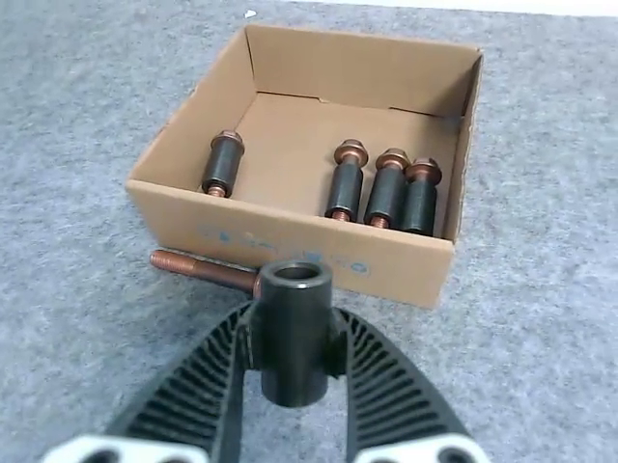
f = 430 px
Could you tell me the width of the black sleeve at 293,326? 0.9in.
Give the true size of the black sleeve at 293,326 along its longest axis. 1.5in.
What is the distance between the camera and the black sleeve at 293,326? 4.0in.
